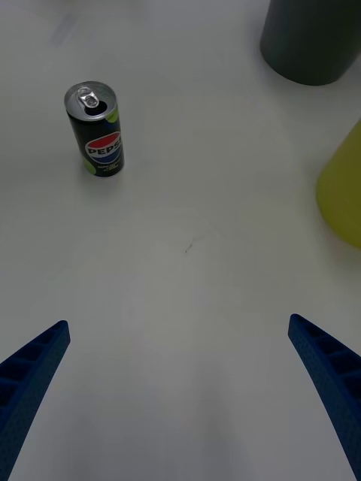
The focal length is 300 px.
Prompt: The gray bin @ column 311, row 37 and the can @ column 97, row 129: distance?
Response: About 34.3 cm

Prompt: Judging by the image, how wide do you think the can is?
Response: About 5.0 cm

Prompt: Along the viewing direction, how far away is the gray bin?
Response: About 41.2 cm

Prompt: The can, length end to end?
Response: About 11.0 cm

Prompt: I want to know how far the can is from the camera.
Response: About 29.6 cm

